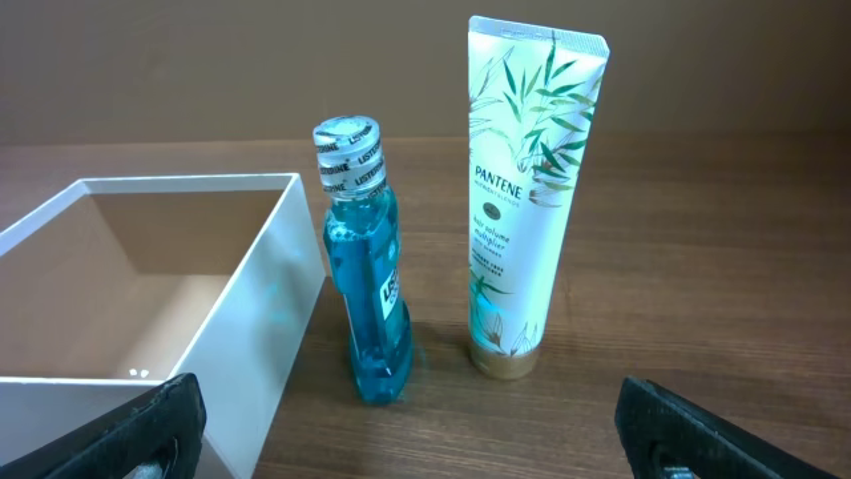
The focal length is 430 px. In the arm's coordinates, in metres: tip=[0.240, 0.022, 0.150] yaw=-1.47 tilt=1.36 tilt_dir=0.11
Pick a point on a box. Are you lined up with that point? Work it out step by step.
Box: at (164, 270)
Where the gripper would land if lowered straight down: below the image
Error right in the image: about -0.247 m
Error up in the image: about 0.244 m
Image right, in the arm's axes = (cos(yaw), sin(yaw)) = (cos(-1.47), sin(-1.47)) = (0.101, -0.995)
Image up, in the arm's axes = (-sin(yaw), cos(yaw)) = (0.995, 0.101)
Move = error right * image right + error up * image up = -0.247 * (0.101, -0.995) + 0.244 * (0.995, 0.101) = (0.218, 0.270) m
Target = tip + move = (0.240, 0.022) + (0.218, 0.270) = (0.458, 0.292) m
Length of the move = sqrt(0.218^2 + 0.270^2) = 0.347 m
Lined up (within 0.02 m)? 0.347 >= 0.02, so no
